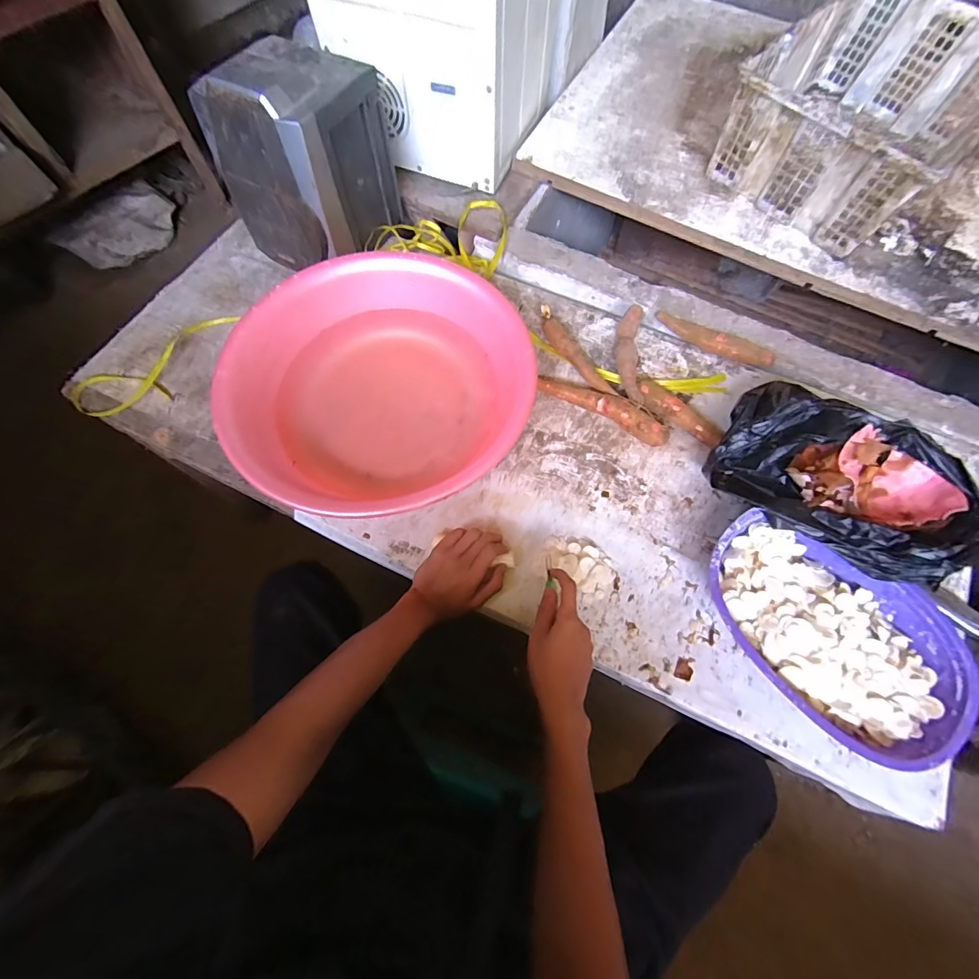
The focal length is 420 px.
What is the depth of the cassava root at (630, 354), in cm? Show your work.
Edges: (633, 304), (632, 400)
Physical span ≈ 15.8 cm
Apparent span = √((633 - 632)² + (400 - 304)²) = 96 px
Depth = focal length × physical span / apparent span = 420 × 15.8 / 96 = 69.1 cm
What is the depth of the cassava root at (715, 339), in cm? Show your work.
Edges: (657, 319), (774, 363)
Physical span ≈ 20.9 cm
Apparent span = √((774 - 657)² + (363 - 319)²) = 125 px
Depth = focal length × physical span / apparent span = 420 × 20.9 / 125 = 70.2 cm
